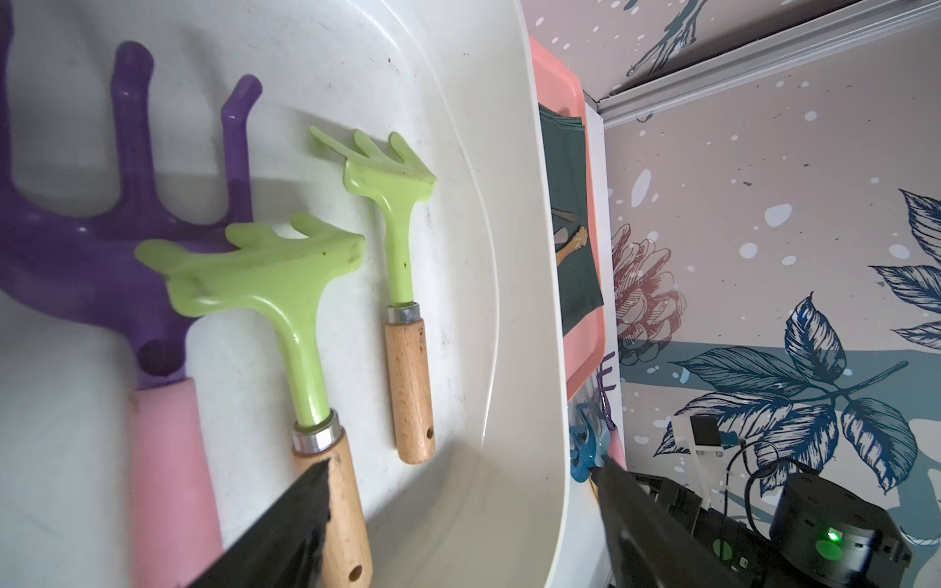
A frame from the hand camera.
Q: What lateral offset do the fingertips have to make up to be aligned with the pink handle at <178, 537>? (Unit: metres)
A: Left: 0.09 m
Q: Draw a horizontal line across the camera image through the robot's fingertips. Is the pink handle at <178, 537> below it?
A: Yes
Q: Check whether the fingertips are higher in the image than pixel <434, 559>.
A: Yes
